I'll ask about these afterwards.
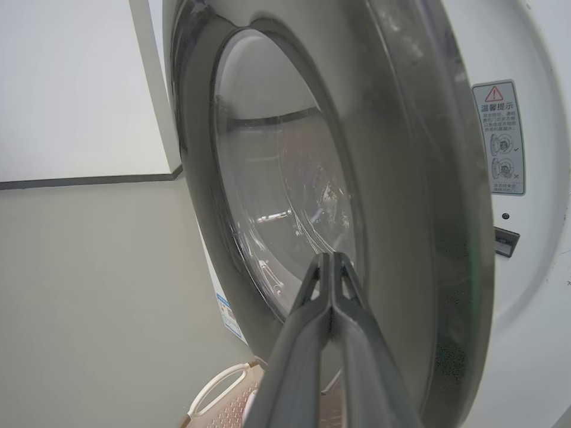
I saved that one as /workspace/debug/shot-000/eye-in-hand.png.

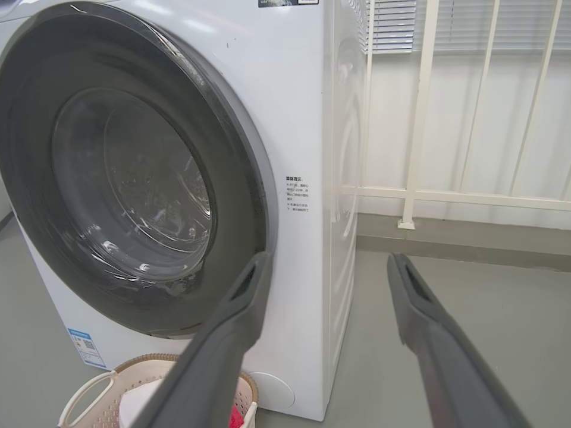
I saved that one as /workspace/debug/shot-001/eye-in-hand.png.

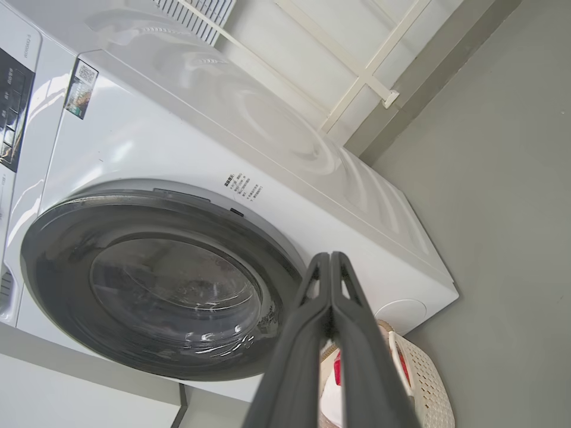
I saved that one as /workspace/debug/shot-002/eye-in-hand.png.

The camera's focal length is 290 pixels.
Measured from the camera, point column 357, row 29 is 118.5 centimetres away.
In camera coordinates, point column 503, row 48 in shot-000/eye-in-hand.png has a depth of 17.9 centimetres.
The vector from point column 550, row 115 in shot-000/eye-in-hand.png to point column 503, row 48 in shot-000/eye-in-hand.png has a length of 5.4 centimetres.
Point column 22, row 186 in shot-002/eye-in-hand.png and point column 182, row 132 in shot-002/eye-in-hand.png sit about 24.6 centimetres from each other.
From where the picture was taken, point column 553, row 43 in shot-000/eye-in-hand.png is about 16.2 centimetres away.
